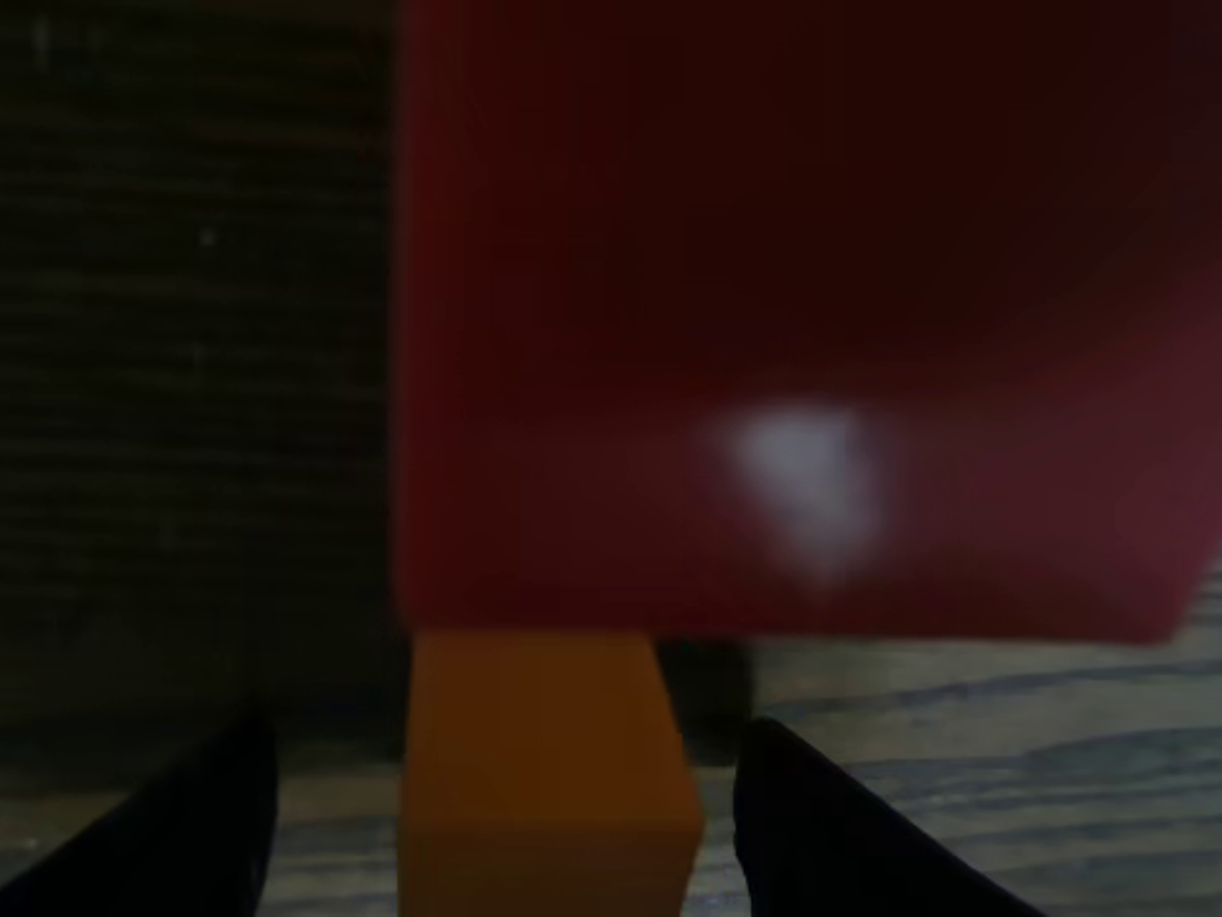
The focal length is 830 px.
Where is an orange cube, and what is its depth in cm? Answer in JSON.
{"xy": [546, 780], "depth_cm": 6.9}
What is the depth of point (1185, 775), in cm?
10.7
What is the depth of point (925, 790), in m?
0.105
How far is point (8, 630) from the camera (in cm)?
8.8
